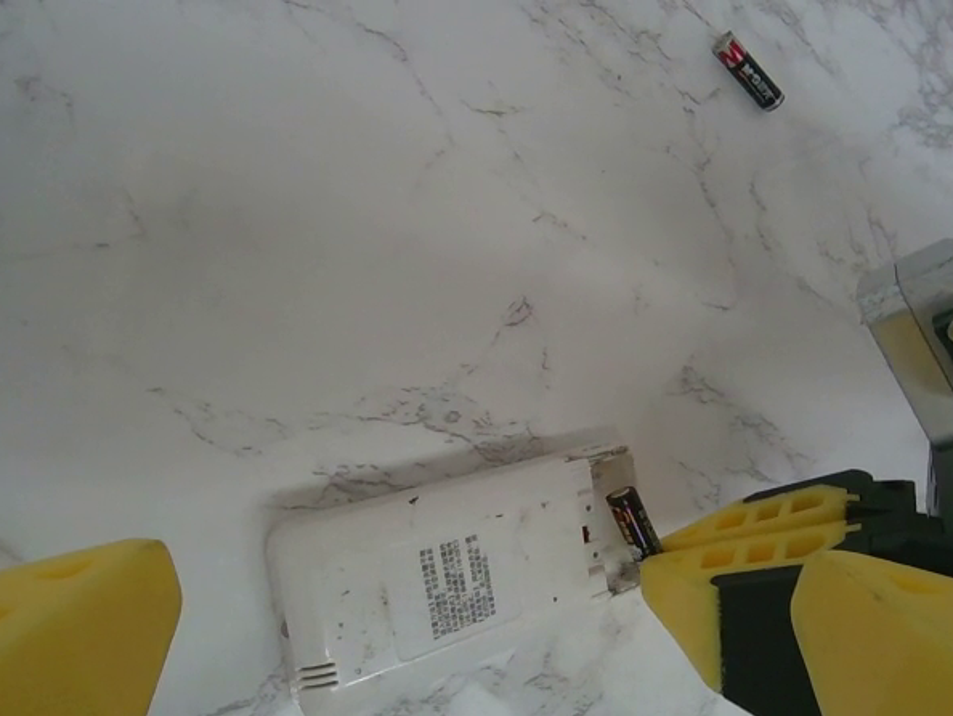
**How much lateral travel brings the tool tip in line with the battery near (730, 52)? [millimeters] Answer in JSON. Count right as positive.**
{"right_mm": 107}

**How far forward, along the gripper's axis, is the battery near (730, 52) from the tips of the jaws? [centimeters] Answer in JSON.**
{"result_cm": 25.0}

